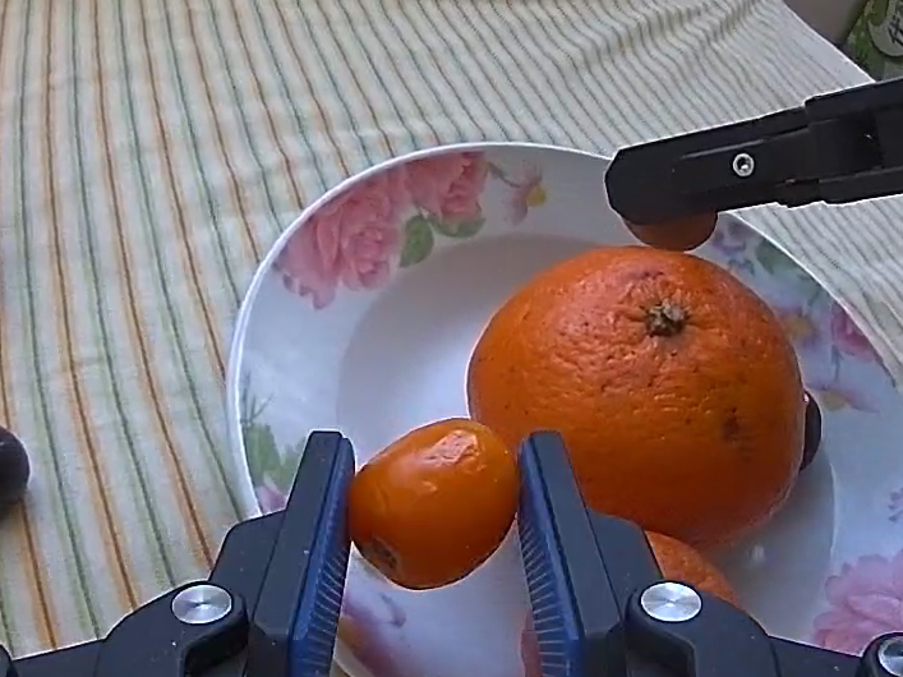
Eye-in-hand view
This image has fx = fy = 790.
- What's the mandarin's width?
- 1.0 inches
